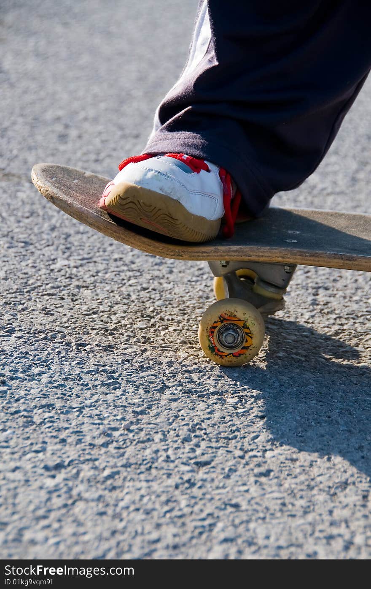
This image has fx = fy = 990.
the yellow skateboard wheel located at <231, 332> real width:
5 cm
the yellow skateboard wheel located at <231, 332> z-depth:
80 cm
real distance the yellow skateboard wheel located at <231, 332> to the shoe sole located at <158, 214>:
12 cm
